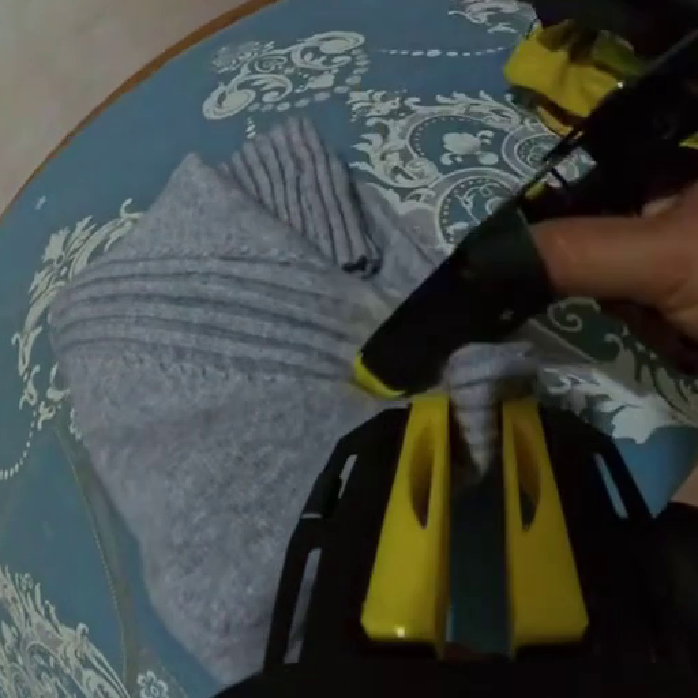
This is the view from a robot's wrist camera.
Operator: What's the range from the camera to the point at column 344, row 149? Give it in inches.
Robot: Somewhere near 15.4 in.
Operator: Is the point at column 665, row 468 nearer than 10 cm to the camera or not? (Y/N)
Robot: N
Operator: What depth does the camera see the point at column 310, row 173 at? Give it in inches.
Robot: Somewhere near 13.3 in.
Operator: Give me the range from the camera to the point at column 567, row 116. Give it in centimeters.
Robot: Estimated at 31.8 cm.
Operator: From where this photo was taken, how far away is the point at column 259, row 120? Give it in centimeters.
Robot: Roughly 45.9 cm from the viewpoint.
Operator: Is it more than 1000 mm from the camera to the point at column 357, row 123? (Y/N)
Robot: N
